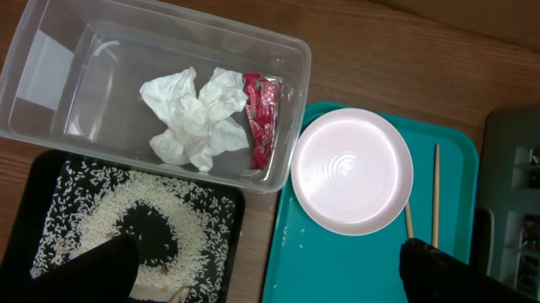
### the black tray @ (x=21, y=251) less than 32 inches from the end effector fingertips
Yes

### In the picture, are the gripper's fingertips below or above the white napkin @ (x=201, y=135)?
Below

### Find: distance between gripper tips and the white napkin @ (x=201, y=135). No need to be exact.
Approximately 11 inches

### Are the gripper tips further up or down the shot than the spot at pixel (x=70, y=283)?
Up

